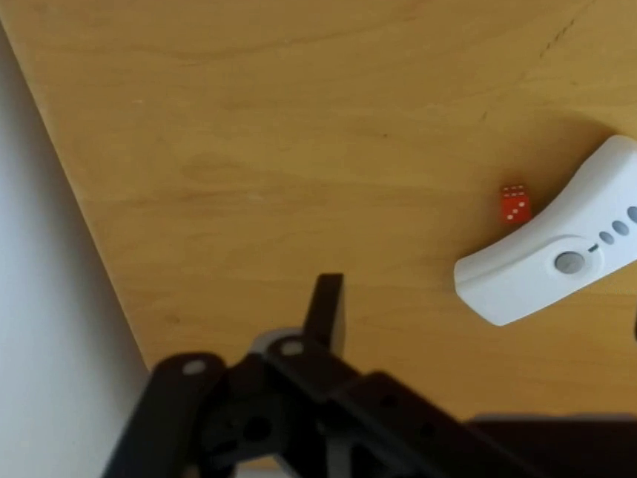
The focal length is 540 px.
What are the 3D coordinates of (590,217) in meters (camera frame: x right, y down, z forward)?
(0.136, -0.011, 0.258)

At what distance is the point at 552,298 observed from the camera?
290mm

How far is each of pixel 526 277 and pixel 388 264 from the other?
8.9 centimetres

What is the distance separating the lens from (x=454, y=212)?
1.020 feet

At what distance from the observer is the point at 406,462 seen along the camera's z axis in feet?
0.257

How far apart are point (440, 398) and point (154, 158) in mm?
263

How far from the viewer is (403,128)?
288mm

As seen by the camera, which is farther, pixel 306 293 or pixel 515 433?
pixel 306 293

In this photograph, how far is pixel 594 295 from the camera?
32.4cm

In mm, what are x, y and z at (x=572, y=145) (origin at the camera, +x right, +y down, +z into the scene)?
(134, -49, 273)

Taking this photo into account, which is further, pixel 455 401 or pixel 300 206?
pixel 455 401

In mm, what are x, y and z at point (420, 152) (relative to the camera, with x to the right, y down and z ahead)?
(56, -48, 294)

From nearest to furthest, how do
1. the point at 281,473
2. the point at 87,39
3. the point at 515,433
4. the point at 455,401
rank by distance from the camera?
1. the point at 515,433
2. the point at 87,39
3. the point at 455,401
4. the point at 281,473

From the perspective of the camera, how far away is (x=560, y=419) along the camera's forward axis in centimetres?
9.2

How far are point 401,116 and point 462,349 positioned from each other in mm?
177

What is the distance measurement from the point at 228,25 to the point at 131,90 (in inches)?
2.79

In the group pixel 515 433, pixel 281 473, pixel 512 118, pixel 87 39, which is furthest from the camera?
pixel 281 473

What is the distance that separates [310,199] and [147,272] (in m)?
0.136

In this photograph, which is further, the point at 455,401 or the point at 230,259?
the point at 455,401

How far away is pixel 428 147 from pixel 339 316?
174mm

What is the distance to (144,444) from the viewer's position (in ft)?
0.301

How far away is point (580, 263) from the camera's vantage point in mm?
272

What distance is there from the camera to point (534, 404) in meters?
0.392
